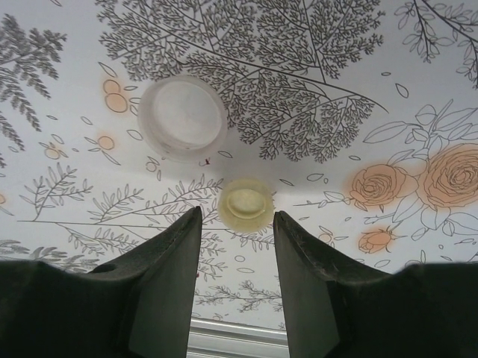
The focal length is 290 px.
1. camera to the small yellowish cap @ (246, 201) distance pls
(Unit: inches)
6.4 inches
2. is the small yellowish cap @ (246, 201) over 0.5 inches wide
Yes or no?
yes
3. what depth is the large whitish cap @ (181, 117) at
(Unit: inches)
5.6 inches
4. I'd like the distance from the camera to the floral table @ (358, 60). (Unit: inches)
5.0 inches
